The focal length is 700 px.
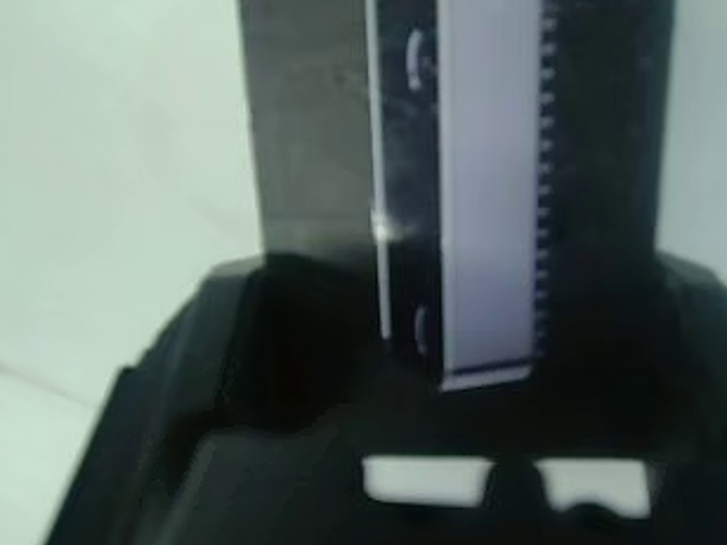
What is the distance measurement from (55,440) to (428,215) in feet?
0.415

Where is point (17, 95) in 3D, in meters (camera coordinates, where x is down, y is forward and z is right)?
(-0.039, 0.169, -0.076)

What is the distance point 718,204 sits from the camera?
16.8 cm

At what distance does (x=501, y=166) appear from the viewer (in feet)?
0.297

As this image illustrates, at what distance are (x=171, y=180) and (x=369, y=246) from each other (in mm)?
88

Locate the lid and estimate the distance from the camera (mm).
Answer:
[452, 36], 87 mm

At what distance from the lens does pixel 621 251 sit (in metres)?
0.093

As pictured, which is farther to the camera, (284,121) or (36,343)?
(36,343)

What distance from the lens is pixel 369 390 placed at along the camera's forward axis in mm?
101

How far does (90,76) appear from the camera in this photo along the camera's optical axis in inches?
6.63

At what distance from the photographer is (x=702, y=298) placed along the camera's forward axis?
0.296ft

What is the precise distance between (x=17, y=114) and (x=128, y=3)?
0.035 metres

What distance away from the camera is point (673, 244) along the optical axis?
0.554 feet

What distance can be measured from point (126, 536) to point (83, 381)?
0.117 metres

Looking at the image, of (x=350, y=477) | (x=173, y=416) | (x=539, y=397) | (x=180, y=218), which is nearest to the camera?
(x=350, y=477)

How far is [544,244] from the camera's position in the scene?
0.093 meters

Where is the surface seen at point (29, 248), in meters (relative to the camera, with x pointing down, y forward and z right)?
(-0.005, 0.173, -0.076)

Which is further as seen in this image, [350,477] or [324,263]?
[324,263]
